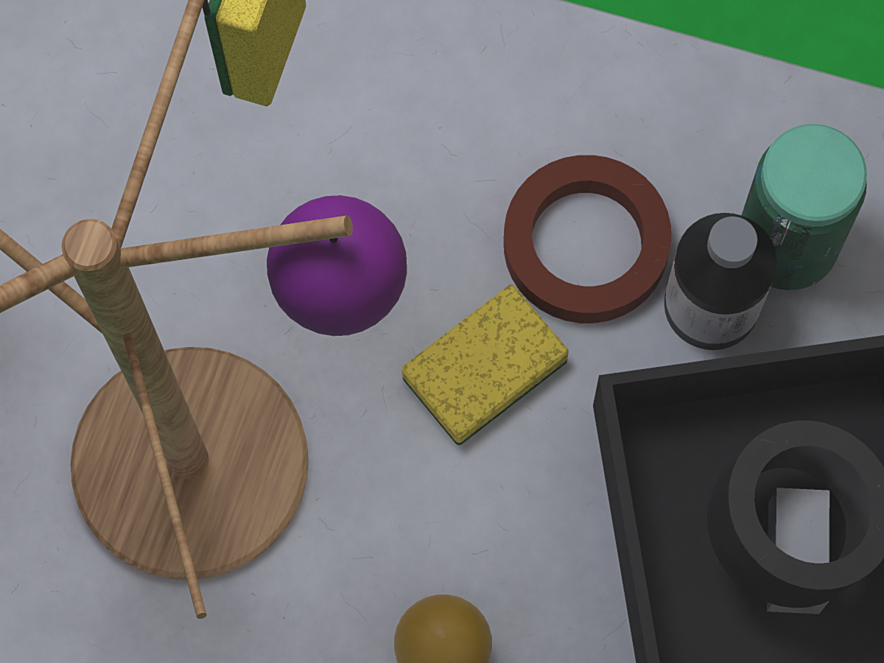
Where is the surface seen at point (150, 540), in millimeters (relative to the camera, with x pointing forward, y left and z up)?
(1551, 191, -137)

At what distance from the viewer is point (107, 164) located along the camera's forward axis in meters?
1.64

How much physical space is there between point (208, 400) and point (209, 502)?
0.07m

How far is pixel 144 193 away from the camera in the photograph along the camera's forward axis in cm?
163.7

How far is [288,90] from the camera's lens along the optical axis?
1.66m

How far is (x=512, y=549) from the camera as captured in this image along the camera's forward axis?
1.56 m

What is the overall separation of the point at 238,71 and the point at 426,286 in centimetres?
35.4

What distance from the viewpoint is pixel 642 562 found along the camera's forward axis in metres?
1.48

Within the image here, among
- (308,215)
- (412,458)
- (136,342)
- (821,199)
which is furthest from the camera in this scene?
(412,458)

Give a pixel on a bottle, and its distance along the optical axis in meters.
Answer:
[719,281], 1.499 meters

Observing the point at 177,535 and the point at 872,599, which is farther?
the point at 872,599

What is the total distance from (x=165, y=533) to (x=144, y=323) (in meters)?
0.33

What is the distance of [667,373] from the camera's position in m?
1.52

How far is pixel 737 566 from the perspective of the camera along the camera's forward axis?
147.6 cm

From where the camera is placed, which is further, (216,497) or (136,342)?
(216,497)

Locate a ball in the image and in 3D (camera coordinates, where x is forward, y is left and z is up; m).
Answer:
[443, 632], at (1.481, -0.001, -0.189)

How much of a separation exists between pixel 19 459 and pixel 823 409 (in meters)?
0.54

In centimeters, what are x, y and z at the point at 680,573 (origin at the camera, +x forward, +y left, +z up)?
(155.1, -15.7, -15.9)

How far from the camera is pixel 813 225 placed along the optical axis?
4.886ft
